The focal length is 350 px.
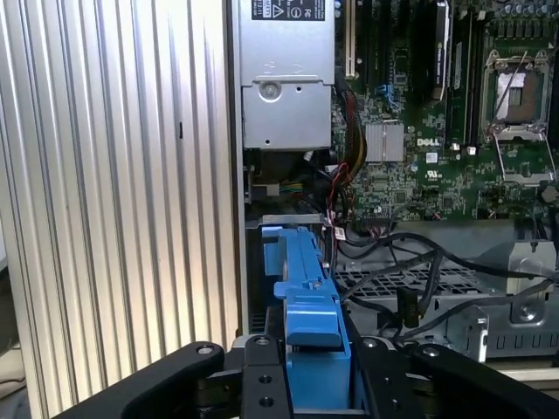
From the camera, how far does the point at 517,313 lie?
34.8 cm

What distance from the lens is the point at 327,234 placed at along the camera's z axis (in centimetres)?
35.2

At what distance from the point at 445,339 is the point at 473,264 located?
0.09 m

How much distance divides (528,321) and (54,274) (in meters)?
0.55

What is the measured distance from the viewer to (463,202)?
1.383 feet

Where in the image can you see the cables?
[411, 262]

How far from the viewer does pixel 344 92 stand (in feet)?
1.07

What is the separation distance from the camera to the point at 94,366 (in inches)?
17.65

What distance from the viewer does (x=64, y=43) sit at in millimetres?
400

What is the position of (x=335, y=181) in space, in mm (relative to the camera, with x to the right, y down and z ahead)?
(57, -34, 350)

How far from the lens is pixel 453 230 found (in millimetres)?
438

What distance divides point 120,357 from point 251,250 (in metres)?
0.30

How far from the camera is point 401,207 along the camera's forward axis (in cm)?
41.8

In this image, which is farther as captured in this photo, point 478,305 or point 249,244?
point 478,305

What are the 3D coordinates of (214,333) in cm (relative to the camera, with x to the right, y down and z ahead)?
(-8.4, 15.4, 44.9)

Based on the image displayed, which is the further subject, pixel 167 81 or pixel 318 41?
pixel 167 81

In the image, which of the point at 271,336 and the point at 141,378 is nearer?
the point at 141,378

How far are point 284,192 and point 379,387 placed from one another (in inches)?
10.03
